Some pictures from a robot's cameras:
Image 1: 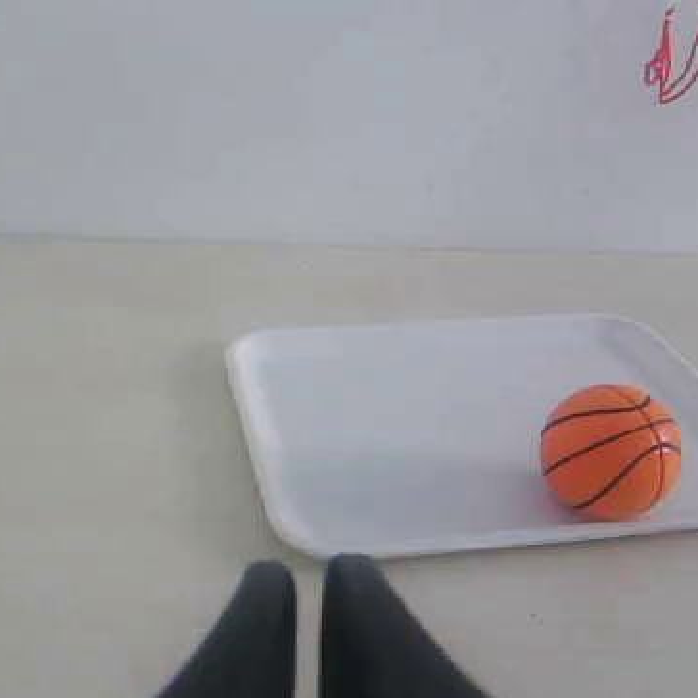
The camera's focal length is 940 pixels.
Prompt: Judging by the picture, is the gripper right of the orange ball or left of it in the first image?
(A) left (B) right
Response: (A)

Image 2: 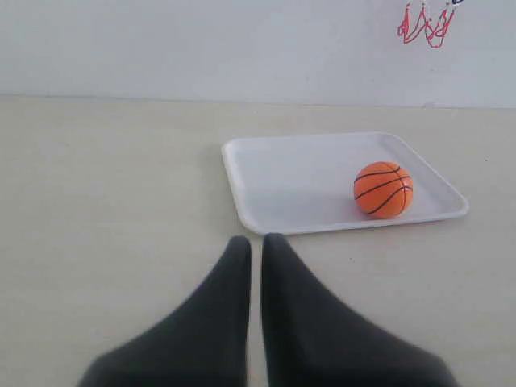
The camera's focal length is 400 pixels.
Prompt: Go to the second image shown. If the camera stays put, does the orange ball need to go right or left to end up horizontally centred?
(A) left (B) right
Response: (A)

